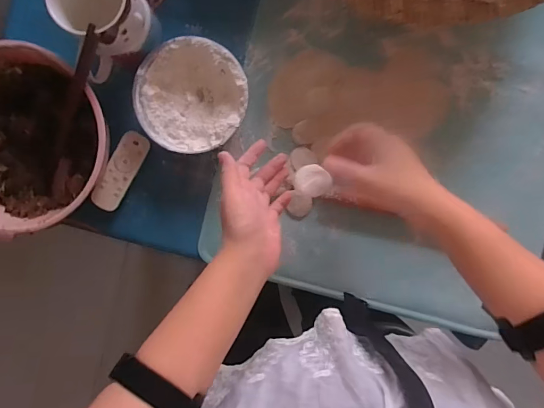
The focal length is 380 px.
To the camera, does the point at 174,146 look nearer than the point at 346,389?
No

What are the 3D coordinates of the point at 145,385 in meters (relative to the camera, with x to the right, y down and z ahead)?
(-0.102, 0.145, 0.316)

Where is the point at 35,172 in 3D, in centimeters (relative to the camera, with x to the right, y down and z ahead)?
(-30.3, -4.1, 48.3)

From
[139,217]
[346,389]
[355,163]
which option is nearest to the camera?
[346,389]

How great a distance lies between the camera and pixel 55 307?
159.2 centimetres

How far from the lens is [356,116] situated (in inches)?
19.70

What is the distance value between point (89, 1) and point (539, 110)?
1.906ft

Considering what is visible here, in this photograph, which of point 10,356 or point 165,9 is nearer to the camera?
point 165,9

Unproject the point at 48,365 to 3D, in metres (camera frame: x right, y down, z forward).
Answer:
(-0.902, 0.648, 1.568)

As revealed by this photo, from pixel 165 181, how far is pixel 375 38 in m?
0.338

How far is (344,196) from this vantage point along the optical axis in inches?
19.77

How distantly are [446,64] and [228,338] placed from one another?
436 mm

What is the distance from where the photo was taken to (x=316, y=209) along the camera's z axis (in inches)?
20.64

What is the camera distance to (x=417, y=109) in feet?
1.633

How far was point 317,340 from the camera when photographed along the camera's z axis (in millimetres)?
406

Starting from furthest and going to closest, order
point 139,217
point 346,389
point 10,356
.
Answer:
point 10,356, point 139,217, point 346,389

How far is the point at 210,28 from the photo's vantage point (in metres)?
0.515

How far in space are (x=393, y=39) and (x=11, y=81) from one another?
18.56 inches

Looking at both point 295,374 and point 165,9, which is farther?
point 165,9

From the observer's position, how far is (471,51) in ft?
1.646

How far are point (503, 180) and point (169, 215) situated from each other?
1.483ft

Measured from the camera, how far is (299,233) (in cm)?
52.6

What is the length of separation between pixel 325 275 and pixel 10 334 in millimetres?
1401
